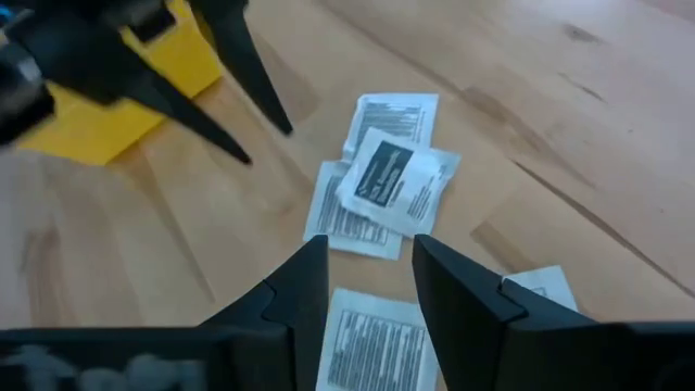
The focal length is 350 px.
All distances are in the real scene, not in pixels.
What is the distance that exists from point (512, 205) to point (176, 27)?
231 millimetres

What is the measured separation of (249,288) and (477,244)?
125 millimetres

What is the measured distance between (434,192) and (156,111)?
0.134 meters

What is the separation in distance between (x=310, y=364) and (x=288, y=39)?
0.841 ft

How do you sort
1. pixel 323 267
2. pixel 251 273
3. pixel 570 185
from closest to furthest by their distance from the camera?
pixel 323 267
pixel 570 185
pixel 251 273

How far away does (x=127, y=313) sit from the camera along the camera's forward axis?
0.221 meters

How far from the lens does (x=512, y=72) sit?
20.3 centimetres

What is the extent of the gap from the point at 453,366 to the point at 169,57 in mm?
256

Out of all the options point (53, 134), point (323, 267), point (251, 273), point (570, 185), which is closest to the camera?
point (323, 267)

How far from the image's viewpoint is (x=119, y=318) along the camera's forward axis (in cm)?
22.2

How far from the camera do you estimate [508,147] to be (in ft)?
0.611

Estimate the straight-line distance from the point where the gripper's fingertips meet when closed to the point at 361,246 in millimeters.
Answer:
81

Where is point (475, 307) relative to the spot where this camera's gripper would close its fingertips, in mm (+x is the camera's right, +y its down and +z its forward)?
(15, 4, -39)

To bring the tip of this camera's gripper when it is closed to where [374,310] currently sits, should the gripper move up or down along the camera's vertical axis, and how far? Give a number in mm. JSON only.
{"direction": "down", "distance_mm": 37}

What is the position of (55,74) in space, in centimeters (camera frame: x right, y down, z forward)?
(-10.4, -4.3, 12.6)

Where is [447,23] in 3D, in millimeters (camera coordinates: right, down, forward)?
(67, -112, 231)

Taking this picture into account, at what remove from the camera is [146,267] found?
0.758 feet

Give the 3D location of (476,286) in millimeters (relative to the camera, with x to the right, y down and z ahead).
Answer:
(27, 19, 73)

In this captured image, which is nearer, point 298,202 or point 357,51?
point 298,202

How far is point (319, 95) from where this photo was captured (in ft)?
0.794

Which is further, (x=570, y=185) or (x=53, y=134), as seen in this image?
(x=53, y=134)

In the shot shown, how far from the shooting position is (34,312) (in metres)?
0.247

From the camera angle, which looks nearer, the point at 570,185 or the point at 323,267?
the point at 323,267

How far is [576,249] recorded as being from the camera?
6.22 inches

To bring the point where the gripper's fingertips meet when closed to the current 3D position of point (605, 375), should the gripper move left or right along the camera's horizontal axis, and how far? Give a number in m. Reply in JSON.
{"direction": "right", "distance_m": 0.020}

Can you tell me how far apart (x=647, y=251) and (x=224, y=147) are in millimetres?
187

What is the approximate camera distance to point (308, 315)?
0.070 m
